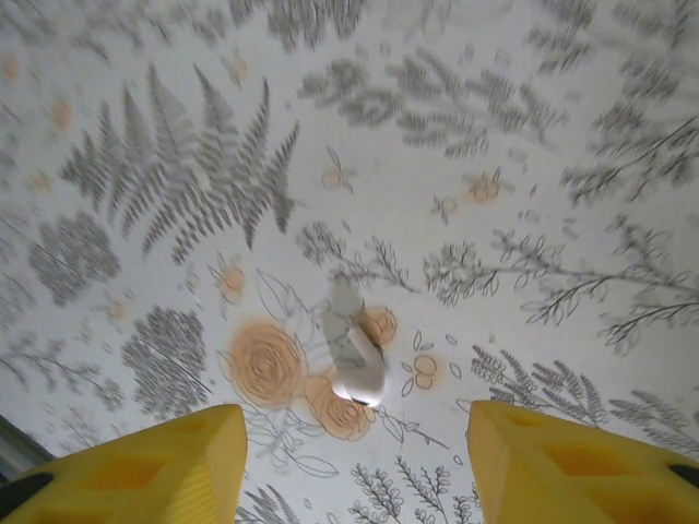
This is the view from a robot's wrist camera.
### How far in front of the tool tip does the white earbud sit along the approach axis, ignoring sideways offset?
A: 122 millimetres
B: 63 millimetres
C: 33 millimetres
B

